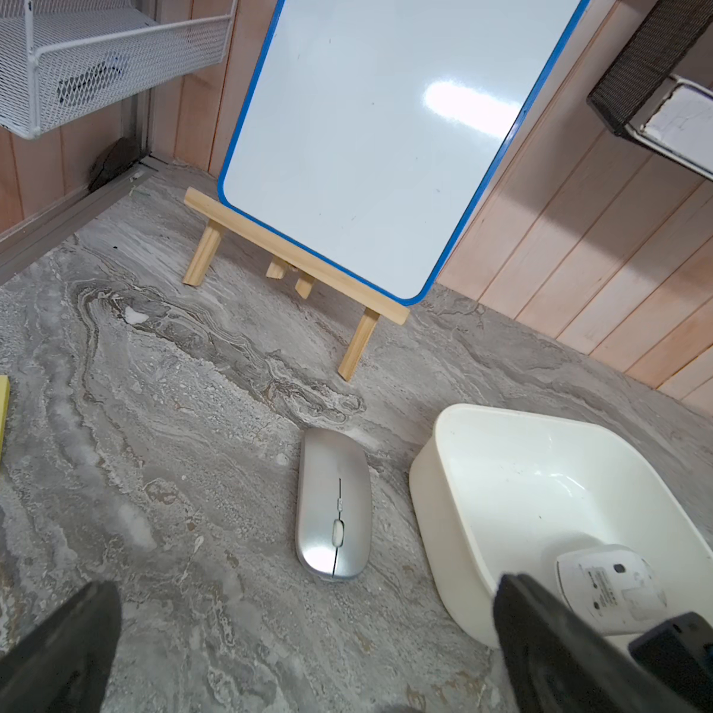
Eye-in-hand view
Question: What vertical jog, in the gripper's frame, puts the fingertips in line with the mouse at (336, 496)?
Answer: down by 11.6 cm

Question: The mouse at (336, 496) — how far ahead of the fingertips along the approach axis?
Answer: 14.9 cm

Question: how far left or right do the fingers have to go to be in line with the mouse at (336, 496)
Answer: right by 2.0 cm

